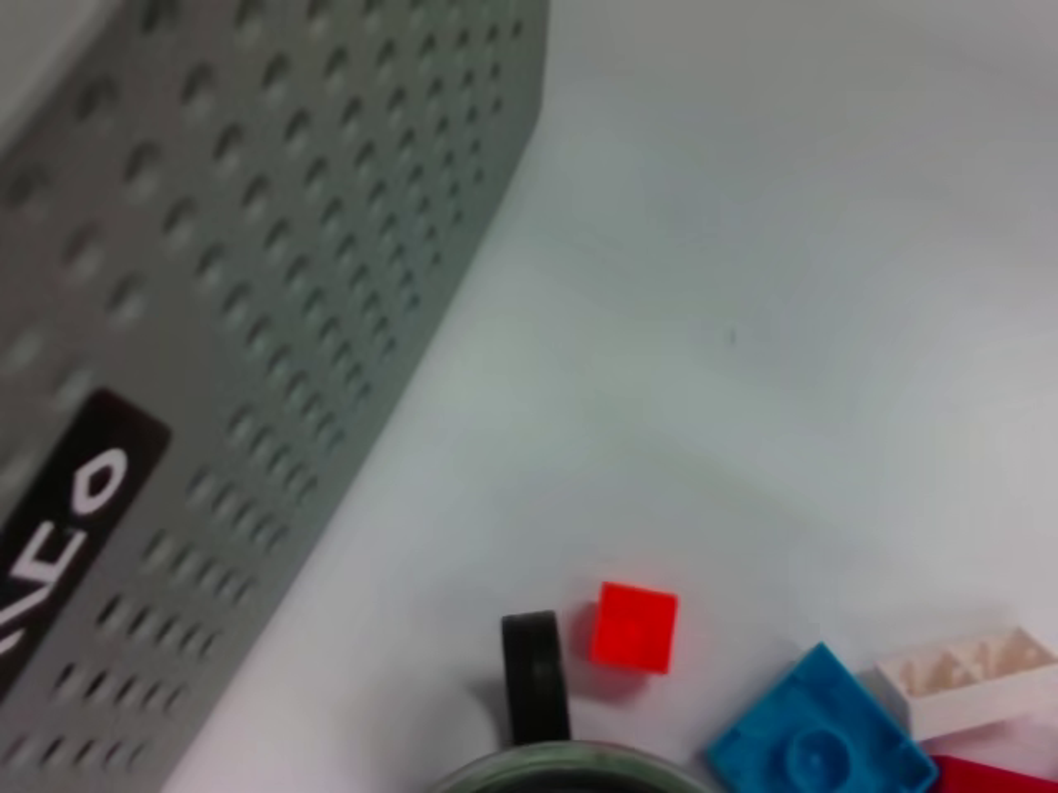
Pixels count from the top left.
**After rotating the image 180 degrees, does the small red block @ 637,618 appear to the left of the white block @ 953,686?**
no

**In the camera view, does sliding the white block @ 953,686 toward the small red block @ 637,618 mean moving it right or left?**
left

